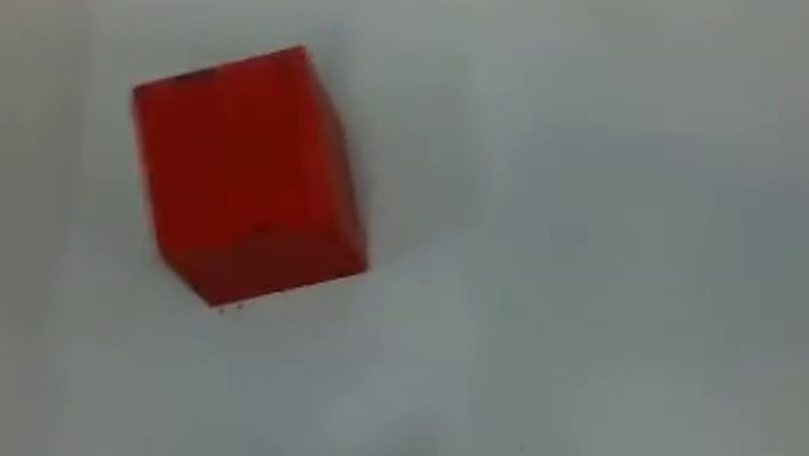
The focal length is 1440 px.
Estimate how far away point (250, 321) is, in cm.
42.1
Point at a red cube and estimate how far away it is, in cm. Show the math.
Location: (243, 153)
Edge pixels: (222, 67), (274, 291)
Apparent size = √((274 − 222)² + (291 − 67)²) = 230 px
True size ≈ 6.5 cm
Depth = focal length × true size ÷ apparent size = 1440 × 6.5 ÷ 230 = 40.7 cm
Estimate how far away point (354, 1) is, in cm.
44.3
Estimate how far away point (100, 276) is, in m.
0.431
